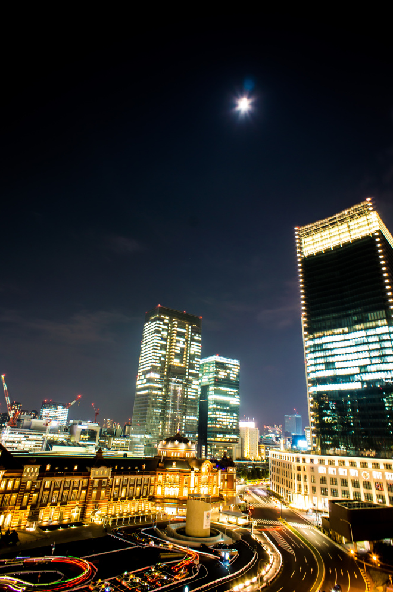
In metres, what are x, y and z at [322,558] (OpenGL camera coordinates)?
(27.62, -57.87, -69.14)

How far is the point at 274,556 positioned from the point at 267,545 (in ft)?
25.9

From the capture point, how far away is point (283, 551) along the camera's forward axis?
73.2 metres

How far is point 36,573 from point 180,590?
2492 centimetres

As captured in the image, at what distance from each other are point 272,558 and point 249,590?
18.4 meters

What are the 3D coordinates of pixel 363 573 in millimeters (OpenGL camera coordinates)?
(33609, -55966, -63417)

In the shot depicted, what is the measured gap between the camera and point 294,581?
5695 cm

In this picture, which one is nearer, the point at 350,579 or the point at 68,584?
the point at 68,584

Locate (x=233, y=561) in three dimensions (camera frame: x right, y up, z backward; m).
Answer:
(7.62, -54.57, -64.56)

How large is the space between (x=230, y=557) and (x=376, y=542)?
37.5 m

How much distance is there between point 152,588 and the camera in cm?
5081

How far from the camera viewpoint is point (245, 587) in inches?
2107

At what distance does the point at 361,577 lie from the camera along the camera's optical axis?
61.0 metres

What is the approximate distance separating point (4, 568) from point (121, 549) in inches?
883

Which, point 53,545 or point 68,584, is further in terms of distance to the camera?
point 53,545

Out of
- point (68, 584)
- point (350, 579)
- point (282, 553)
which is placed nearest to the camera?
point (68, 584)

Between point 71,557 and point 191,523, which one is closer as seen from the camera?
point 71,557

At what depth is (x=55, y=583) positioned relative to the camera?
166ft

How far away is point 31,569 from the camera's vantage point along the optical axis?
181 feet

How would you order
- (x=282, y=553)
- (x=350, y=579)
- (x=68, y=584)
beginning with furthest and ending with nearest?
(x=282, y=553) → (x=350, y=579) → (x=68, y=584)

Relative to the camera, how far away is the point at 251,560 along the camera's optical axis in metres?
65.8

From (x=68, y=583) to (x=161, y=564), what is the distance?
17.8 m

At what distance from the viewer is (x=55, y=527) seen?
7894 centimetres
